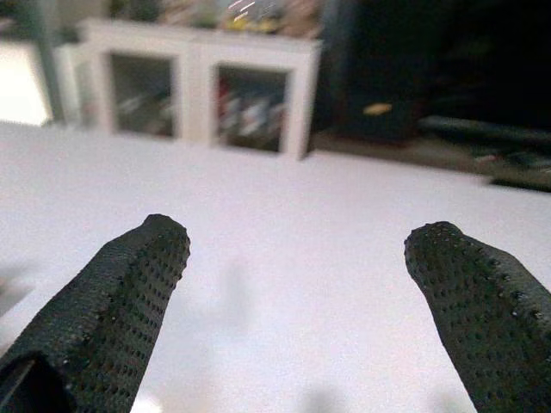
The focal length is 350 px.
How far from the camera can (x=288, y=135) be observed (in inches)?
42.74

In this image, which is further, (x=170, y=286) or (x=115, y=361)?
(x=170, y=286)

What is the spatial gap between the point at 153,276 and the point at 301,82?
100.1 cm

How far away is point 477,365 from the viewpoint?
75mm

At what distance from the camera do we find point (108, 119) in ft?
3.706

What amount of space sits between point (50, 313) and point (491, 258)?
0.284 feet

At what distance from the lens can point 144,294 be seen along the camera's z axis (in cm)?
7.5

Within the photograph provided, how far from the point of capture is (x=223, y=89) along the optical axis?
3.517 feet

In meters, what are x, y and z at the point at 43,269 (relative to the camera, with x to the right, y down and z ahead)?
(-0.197, 0.056, 0.300)

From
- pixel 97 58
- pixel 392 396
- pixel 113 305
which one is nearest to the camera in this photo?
pixel 113 305

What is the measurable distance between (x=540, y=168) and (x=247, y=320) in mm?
1112

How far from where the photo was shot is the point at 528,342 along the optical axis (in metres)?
0.061

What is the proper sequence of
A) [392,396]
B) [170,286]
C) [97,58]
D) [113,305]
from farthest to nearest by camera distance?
[97,58]
[392,396]
[170,286]
[113,305]

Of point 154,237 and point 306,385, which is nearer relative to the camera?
point 154,237

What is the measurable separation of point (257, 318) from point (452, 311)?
0.678 feet

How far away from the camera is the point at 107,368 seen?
0.205ft

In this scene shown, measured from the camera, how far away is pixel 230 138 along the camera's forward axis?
1143mm

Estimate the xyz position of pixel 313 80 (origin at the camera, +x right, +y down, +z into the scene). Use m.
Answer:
(0.117, -0.359, 1.016)

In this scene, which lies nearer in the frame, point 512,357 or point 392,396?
point 512,357

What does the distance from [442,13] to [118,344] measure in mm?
1055

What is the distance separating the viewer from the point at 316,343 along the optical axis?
254mm

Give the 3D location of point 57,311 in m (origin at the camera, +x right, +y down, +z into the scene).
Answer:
(-0.038, 0.019, 0.061)
